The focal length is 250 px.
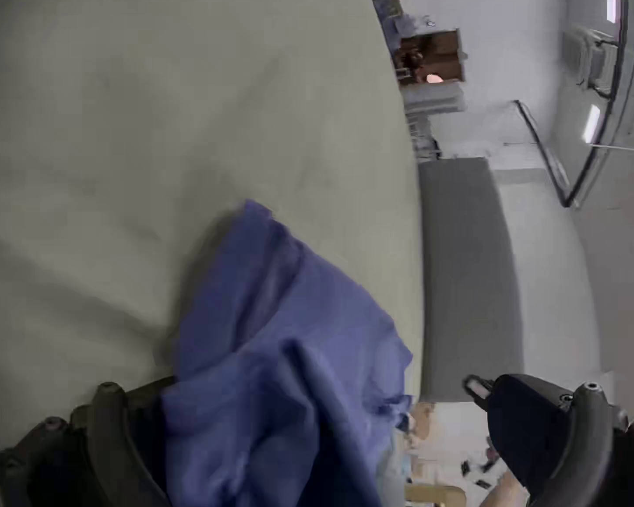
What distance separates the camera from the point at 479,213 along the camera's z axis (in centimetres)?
117.1

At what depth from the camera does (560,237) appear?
4837mm

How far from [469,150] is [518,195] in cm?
230.0

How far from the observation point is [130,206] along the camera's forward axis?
0.10 metres

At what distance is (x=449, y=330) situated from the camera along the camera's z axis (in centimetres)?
99.0

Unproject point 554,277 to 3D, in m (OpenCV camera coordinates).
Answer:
(6.394, 0.653, 4.628)

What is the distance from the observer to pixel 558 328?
13.617ft

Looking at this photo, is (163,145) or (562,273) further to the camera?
(562,273)

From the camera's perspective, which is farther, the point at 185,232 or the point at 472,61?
the point at 472,61

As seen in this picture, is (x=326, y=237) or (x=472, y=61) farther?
(x=472, y=61)

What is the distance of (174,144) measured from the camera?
0.381ft

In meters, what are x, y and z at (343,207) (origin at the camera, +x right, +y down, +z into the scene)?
(0.035, -0.063, 0.338)

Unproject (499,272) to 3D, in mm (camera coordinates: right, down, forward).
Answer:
(883, 91, 994)

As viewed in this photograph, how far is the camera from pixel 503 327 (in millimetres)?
885

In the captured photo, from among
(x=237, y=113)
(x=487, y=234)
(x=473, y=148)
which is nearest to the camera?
(x=237, y=113)

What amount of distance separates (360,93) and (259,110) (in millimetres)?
399

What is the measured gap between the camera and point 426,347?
1.00 m

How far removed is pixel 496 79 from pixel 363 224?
8.16 meters

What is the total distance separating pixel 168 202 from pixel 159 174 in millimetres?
16

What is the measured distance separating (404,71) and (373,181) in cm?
812.5

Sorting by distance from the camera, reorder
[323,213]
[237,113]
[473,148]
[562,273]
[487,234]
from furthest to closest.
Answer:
[473,148] → [562,273] → [487,234] → [323,213] → [237,113]

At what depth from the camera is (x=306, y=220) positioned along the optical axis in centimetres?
24.8

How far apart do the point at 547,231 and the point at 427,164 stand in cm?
694.8
